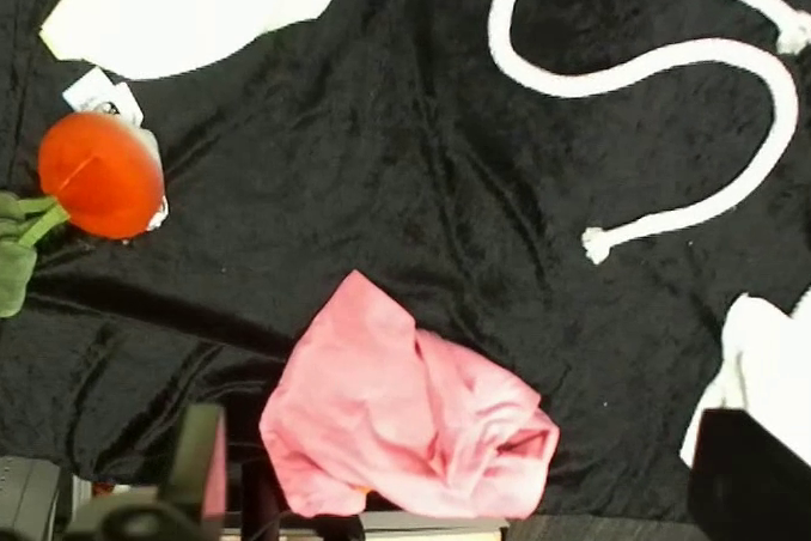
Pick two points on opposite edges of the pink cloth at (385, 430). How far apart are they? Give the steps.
True size ≈ 22.8 cm
Edges: (287, 366), (517, 517)
Size in pixels = √((517 − 287)² + (517 − 366)²) = 275 px
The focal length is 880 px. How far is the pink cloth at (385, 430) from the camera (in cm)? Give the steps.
Distance = focal length × true size / size in pixels = 880 × 22.8 / 275 = 73.0 cm
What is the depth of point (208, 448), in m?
0.14
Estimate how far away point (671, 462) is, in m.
0.76
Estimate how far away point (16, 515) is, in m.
1.50
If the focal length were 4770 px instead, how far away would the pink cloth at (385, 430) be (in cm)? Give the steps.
Distance = focal length × true size / size in pixels = 4770 × 22.8 / 275 = 395.5 cm
